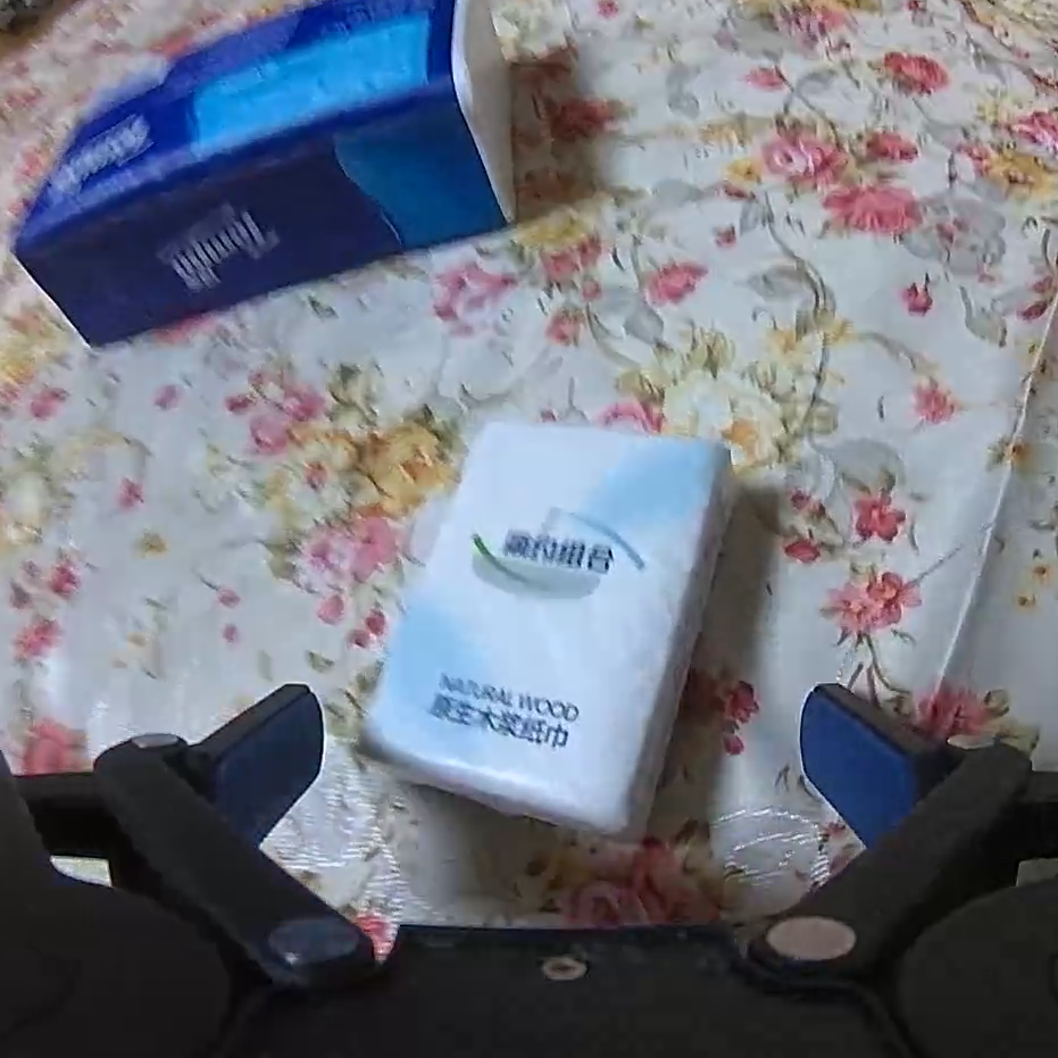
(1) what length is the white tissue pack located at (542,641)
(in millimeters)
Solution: 70 mm
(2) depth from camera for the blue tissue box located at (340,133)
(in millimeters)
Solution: 203 mm
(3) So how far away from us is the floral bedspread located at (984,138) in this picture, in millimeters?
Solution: 223 mm
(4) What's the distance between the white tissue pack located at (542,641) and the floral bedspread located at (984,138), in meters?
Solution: 0.206 m
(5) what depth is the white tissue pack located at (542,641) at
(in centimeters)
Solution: 14.0 cm
